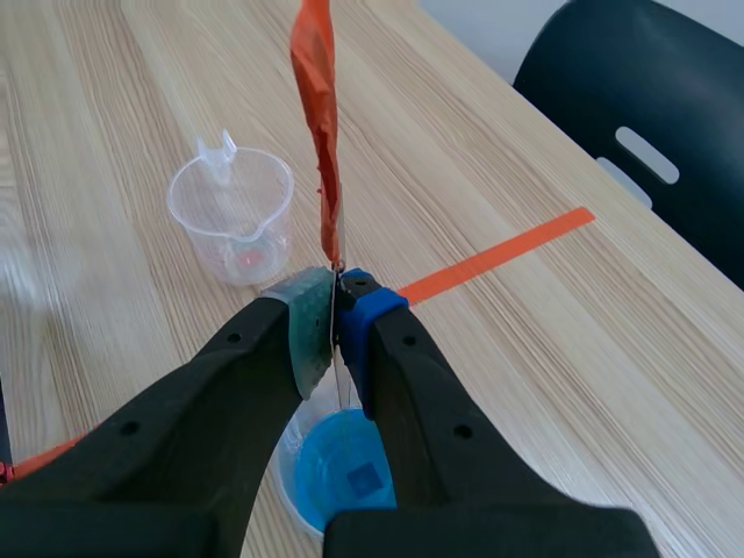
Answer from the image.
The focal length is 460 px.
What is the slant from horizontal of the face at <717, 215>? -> 81 degrees
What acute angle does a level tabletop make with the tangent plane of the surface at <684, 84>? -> 58 degrees
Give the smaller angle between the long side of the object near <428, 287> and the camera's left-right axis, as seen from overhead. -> 29 degrees
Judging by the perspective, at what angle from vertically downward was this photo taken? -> 32 degrees
